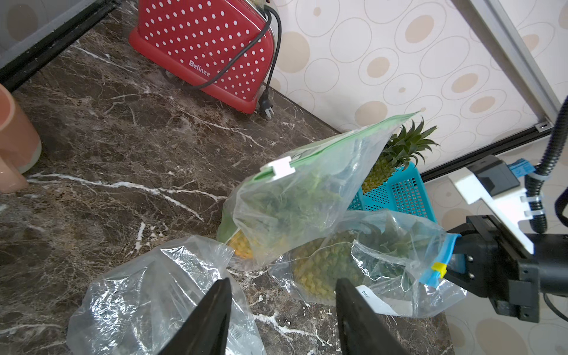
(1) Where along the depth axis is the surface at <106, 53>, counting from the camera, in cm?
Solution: Its depth is about 38.1 cm.
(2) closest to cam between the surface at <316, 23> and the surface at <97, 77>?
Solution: Looks like the surface at <97, 77>.
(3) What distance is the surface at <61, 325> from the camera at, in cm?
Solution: Estimated at 23.1 cm.
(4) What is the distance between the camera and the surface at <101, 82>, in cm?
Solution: 35.7 cm from the camera.
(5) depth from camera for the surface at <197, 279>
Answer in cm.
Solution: Looks like 25.0 cm.
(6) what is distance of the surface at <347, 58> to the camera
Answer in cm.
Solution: It's 55.7 cm away.
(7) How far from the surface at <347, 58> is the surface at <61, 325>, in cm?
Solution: Around 72.6 cm, point to point.
